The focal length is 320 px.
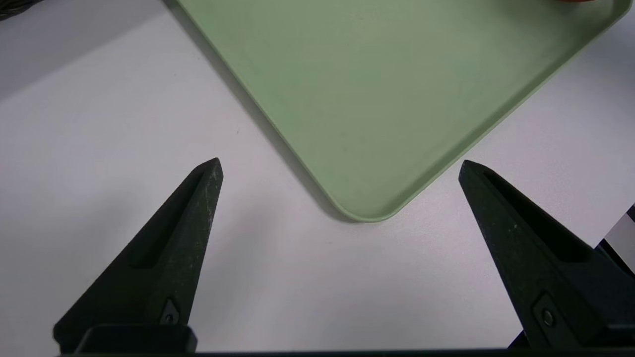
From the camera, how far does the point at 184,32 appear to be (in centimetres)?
24.0

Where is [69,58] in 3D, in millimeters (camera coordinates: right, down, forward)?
(-174, -85, 222)

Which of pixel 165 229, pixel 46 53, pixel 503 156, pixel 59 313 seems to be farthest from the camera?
pixel 503 156

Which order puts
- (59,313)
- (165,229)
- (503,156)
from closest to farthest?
(165,229)
(59,313)
(503,156)

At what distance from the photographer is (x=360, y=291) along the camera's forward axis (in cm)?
23.3

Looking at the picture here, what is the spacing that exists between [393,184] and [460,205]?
6.0cm

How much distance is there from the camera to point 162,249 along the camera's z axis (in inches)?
3.19

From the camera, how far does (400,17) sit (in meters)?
0.28

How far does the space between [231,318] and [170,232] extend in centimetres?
15.2

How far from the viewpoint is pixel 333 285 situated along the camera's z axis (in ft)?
0.76

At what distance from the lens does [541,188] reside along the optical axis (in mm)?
275

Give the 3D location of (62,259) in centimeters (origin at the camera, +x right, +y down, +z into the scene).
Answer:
(-16.2, 5.0, 20.2)

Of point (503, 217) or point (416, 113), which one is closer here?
point (503, 217)

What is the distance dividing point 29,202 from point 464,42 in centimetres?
35.3

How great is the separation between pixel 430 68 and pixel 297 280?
205 mm

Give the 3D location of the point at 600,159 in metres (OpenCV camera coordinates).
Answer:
(0.260, -0.020, 0.291)

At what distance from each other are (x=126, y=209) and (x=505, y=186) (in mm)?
220

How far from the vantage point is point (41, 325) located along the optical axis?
0.637 ft

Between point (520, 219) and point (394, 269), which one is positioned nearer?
point (520, 219)

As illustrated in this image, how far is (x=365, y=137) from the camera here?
25.1 centimetres

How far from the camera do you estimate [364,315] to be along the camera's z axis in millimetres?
231

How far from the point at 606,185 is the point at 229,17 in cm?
35.8

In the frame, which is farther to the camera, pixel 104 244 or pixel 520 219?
pixel 104 244
